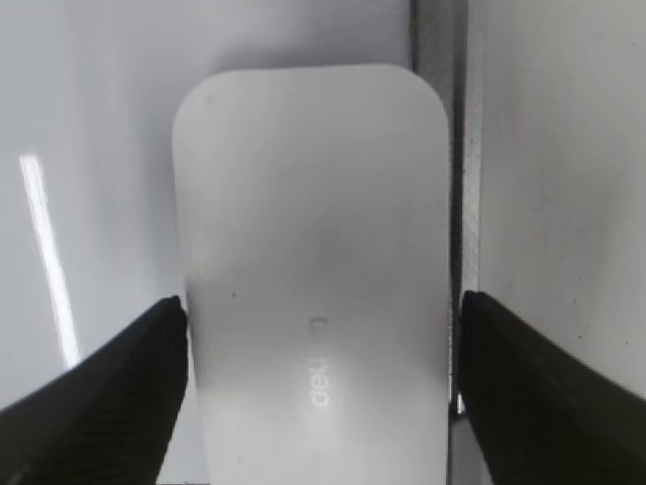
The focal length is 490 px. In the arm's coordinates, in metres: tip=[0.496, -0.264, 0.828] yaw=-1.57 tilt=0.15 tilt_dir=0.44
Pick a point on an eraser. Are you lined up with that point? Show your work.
Eraser: pixel (314, 263)
Where the gripper would land: (320, 324)
Offset right in the image ≈ -0.002 m
Offset up in the image ≈ 0.016 m
Image right, in the arm's axes = (cos(yaw), sin(yaw)) = (cos(-1.57), sin(-1.57)) = (0.001, -1.000)
Image up, in the arm's axes = (-sin(yaw), cos(yaw)) = (1.000, 0.001)
Move = offset right · image right + offset up · image up = -0.002 · (0.001, -1.000) + 0.016 · (1.000, 0.001) = (0.016, 0.002) m
Target = tip + move = (0.496, -0.264) + (0.016, 0.002) = (0.512, -0.262) m
Distance to move = √(0.016² + 0.002²) = 0.016 m
Lined up (within 0.02 m)? 0.016 < 0.02, so yes
